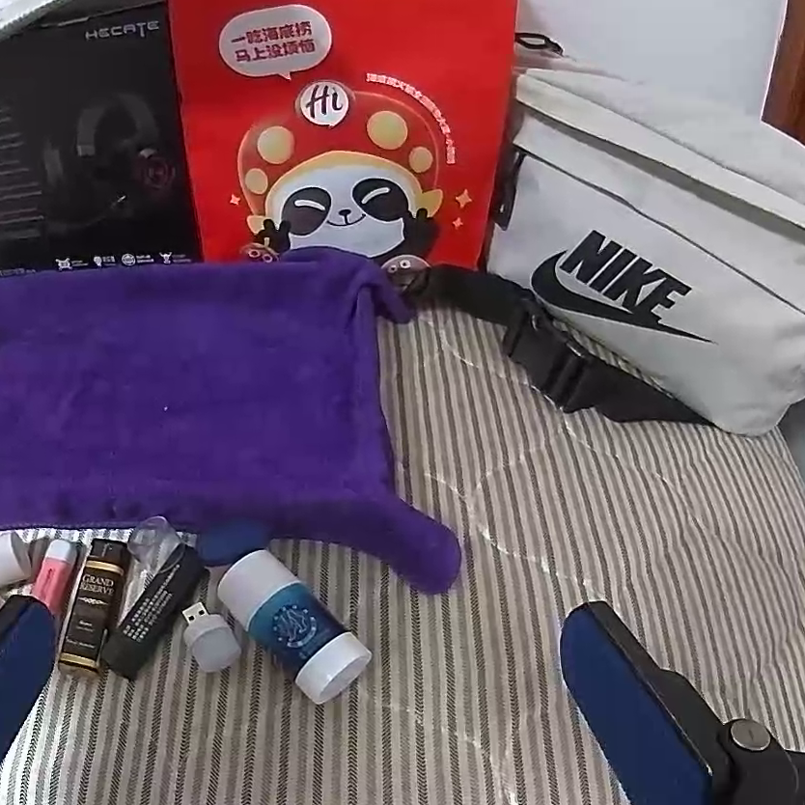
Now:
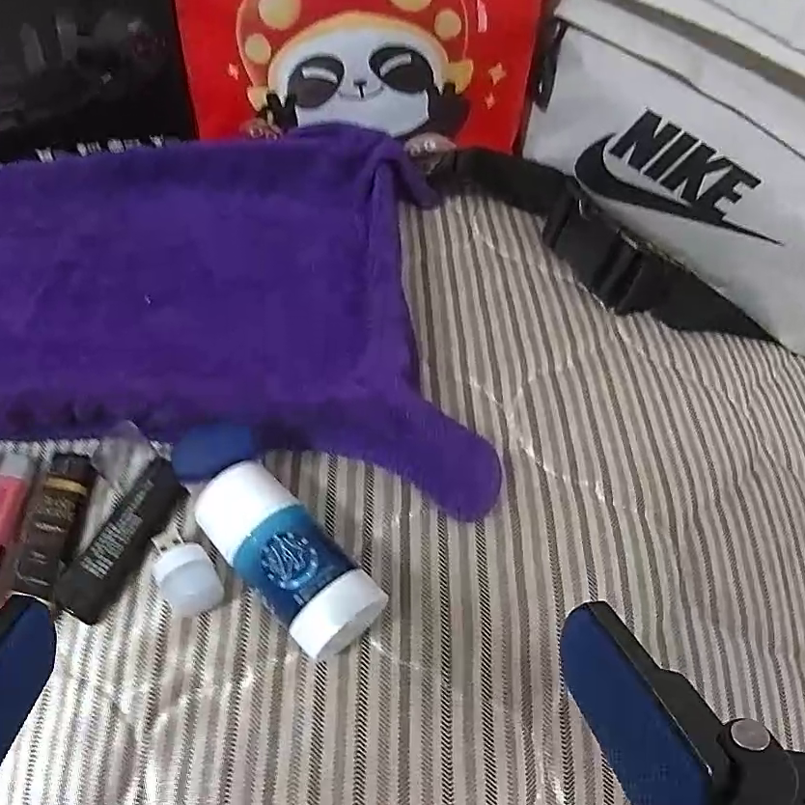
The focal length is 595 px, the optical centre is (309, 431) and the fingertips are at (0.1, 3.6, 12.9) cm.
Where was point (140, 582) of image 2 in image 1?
[171, 645]
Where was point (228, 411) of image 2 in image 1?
[240, 508]
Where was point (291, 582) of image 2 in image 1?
[296, 642]
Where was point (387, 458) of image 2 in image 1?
[369, 545]
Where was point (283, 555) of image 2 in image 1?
[290, 622]
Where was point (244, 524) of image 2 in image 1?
[257, 598]
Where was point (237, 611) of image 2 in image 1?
[252, 667]
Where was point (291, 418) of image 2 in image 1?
[291, 513]
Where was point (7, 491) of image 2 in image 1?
[53, 571]
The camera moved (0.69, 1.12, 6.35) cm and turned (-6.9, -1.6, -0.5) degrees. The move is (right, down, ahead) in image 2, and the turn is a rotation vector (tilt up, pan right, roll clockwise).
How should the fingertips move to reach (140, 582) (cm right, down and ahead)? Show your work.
In image 1: (171, 645)
Lens distortion: significant, but it mostly cancels in the depth
With the camera's turn undone = (171, 645) rotated by (6.9, 1.6, 0.5) degrees = (191, 565)
Shift in x = 191 − 140 = 51 px
Pixels from centre = 191 − 309 = -118 px
Depth = (focal length × move right − pixels from centre × move ahead) ÷ shift = (595 × 0.69 − (-118) × 6.35) ÷ 51 = (410.55 − (-749.3)) ÷ 51 = 1159.85 ÷ 51 = 22.7 cm
Right of the camera ≈ -6.8 cm
Down from the camera ≈ 6.1 cm
Offset = (right, down, depth) − fingertips = (-6.8, 6.1, 22.7) − (0.1, 3.6, 12.9) = (-6.9, 2.5, 9.8) cm
Would the fingertips close on that exact spot? no
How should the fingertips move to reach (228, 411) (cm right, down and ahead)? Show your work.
In image 1: (240, 508)
Lens distortion: small
With the camera's turn undone = (240, 508) rotated by (6.9, 1.6, 0.5) degrees = (257, 435)
Shift in x = 257 − 228 = 29 px
Pixels from centre = 257 − 309 = -52 px
Depth = (focal length × move right − pixels from centre × move ahead) ÷ shift = (595 × 0.69 − (-52) × 6.35) ÷ 29 = (410.55 − (-330.2)) ÷ 29 = 740.75 ÷ 29 = 25.5 cm
Right of the camera = (x − centre x) × depth ÷ focal length = (228 − 309) × 25.5 ÷ 595 = -3.5 cm
Down from the camera = (y − centre y) × depth ÷ focal length = (411 − 431) × 25.5 ÷ 595 = -0.9 cm
Offset = (right, down, depth) − fingertips = (-3.5, -0.9, 25.5) − (0.1, 3.6, 12.9) = (-3.6, -4.5, 12.6) cm
Would the fingertips close on that exact spot? no
